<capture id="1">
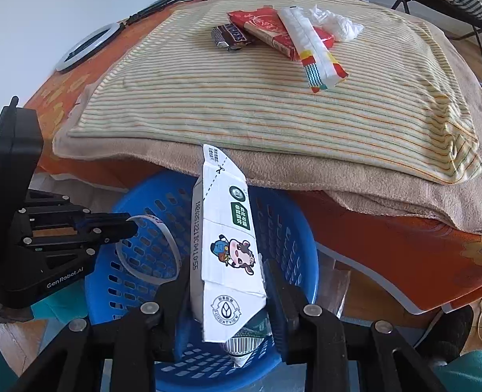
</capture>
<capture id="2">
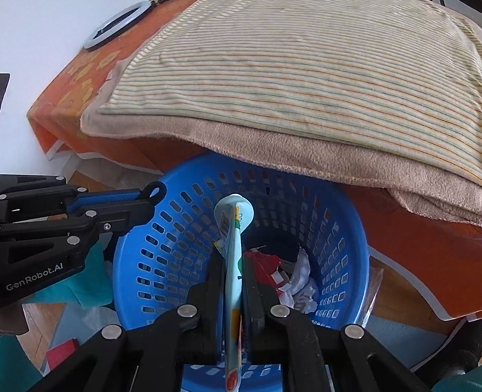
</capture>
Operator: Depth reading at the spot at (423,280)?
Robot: Roughly 24.9 cm from the viewpoint.
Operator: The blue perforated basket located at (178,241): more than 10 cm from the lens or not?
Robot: yes
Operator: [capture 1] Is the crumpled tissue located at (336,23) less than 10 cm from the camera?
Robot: no
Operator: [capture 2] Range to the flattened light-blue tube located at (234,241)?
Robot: It's 11.0 cm away.
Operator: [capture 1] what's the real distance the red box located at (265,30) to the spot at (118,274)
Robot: It comes to 37.3 cm.
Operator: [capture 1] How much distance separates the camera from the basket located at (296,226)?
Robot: Maybe 22.4 cm.
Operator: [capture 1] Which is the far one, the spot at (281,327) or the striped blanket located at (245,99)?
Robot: The striped blanket located at (245,99) is the farther one.
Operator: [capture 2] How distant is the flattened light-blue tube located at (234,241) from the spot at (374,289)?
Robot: Estimated: 38.5 cm.
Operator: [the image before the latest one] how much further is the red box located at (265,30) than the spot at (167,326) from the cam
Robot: I'd say 19.6 cm.
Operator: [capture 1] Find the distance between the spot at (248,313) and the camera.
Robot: Roughly 8.7 cm.
